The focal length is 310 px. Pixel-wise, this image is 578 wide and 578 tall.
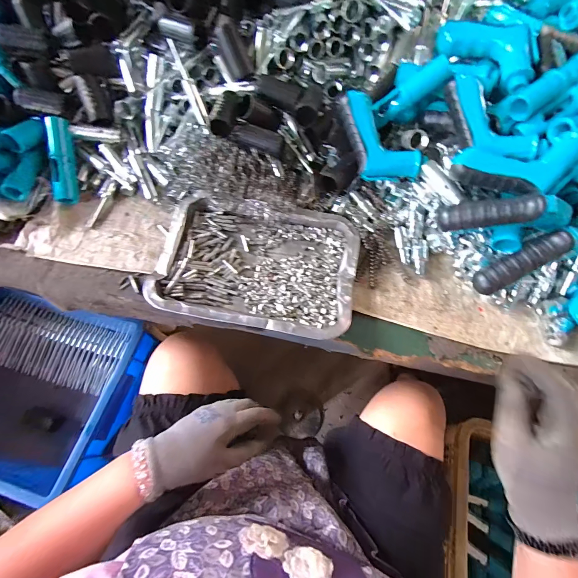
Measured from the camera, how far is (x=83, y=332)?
2.143 feet

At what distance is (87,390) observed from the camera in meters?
0.634

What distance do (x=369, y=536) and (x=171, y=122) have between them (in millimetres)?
646

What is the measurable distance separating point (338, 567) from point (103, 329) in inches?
23.98

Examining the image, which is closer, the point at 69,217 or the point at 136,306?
the point at 136,306

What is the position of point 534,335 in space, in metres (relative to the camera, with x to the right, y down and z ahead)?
(0.316, 0.059, 0.394)

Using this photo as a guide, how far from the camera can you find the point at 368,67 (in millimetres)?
480

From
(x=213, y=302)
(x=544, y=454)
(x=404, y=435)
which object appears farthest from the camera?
(x=404, y=435)

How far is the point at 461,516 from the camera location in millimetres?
549

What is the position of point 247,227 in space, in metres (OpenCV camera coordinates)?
(-0.061, -0.089, 0.443)

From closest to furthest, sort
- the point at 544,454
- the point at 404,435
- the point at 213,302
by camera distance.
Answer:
the point at 544,454 < the point at 213,302 < the point at 404,435

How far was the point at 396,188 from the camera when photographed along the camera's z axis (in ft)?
1.470

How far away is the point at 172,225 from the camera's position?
420 millimetres

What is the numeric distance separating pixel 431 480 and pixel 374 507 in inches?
3.33

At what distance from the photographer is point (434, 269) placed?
16.83 inches

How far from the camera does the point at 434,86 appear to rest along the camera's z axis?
394 mm

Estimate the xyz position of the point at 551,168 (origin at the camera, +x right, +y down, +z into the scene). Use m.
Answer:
(0.301, -0.139, 0.352)

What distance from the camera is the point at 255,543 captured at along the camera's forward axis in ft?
0.814

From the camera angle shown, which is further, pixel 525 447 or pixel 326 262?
pixel 326 262

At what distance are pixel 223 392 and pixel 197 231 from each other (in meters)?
0.266

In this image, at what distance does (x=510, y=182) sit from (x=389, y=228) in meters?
0.145

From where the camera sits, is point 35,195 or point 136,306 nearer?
point 136,306

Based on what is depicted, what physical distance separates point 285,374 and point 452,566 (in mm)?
542
